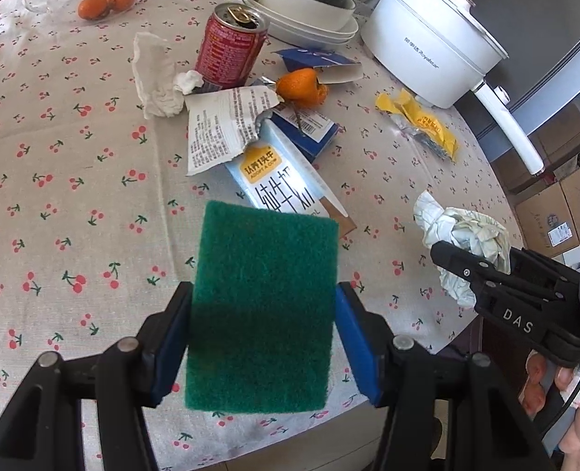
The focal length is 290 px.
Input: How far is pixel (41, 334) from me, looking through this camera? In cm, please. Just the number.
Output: 12.4
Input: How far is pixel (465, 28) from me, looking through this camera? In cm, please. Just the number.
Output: 26.0
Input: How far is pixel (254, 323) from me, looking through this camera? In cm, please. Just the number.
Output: 10.5
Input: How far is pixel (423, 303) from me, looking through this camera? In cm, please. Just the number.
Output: 24.1
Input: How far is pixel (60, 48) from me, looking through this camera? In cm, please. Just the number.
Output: 18.6
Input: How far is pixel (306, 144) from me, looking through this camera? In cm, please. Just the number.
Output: 23.1
